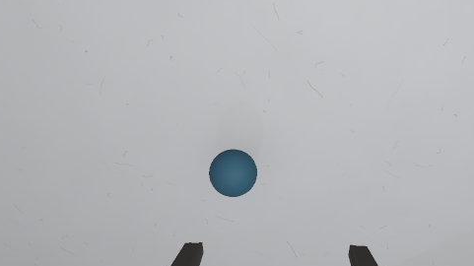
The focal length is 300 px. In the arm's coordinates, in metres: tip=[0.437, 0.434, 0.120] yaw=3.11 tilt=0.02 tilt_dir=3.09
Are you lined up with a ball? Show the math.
Ball: pixel (233, 172)
Where the gripper would land: (275, 122)
Error right in the picture ~ -0.034 m
Error up in the picture ~ -0.030 m
Picture right, in the arm's axes = (cos(yaw), sin(yaw)) = (cos(3.11), sin(3.11)) = (-1.000, 0.032)
Picture up, in the arm's axes = (-sin(yaw), cos(yaw)) = (-0.032, -1.000)
Move = error right * picture right + error up * picture up = -0.034 * (-1.000, 0.032) + (-0.030) * (-0.032, -1.000) = (0.035, 0.029) m
Goal = tip + move = (0.437, 0.434) + (0.035, 0.029) = (0.472, 0.463) m
Distance to move = sqrt(0.035**2 + 0.029**2) = 0.045 m
Lined up (within 0.02 m)? 0.045 >= 0.02, so no
